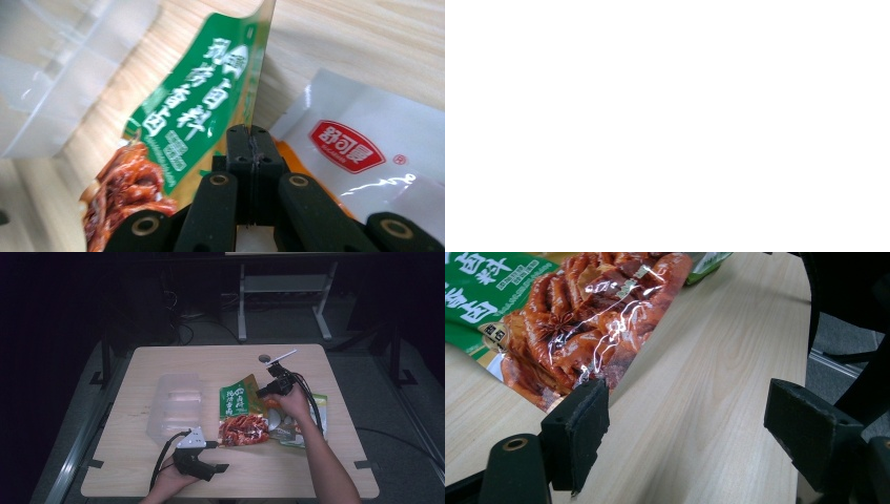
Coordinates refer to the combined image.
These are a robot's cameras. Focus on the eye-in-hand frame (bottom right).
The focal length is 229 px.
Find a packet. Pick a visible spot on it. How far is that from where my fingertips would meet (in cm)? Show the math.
Where the fingertips would meet: pixel (687, 393), depth ≈ 11.4 cm
Packet: pixel (575, 315), depth ≈ 16.8 cm
Ahead = object depth − fingertip depth = 16.8 − 11.4 = 5.4 cm
Right of the fingertips ≈ -7.8 cm
Down from the fingertips ≈ -5.4 cm
Straight-line distance = √(ahead² + right² + down²) = √(5.4² + (-7.8)² + (-5.4)²) = 10.9 cm
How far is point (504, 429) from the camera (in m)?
0.140
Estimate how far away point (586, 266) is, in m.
0.186
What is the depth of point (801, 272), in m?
0.346
